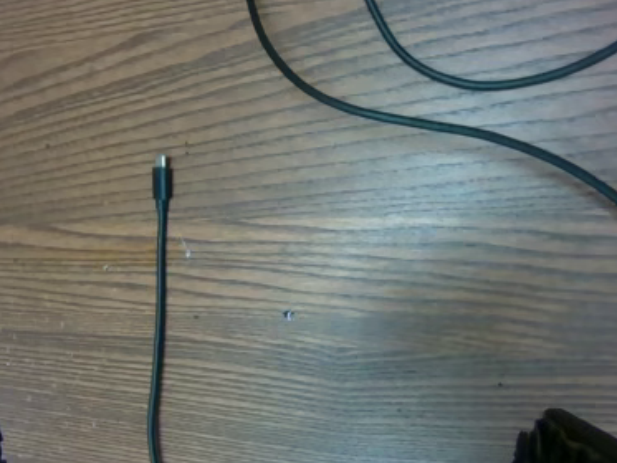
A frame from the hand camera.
| the point at <588, 113> camera distance (cm) | 27.0 |
| the point at <502, 71> range from camera (cm) | 28.0 |
| more remote of the point at <589, 435> and the point at <184, 37> | point at <184, 37> |
| the point at <12, 109> depth estimate (cm) | 35.8 |
